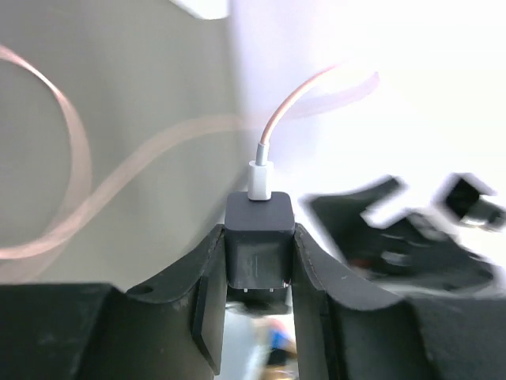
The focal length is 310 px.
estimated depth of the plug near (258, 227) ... 0.122 m.
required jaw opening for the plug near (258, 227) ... 0.027 m.
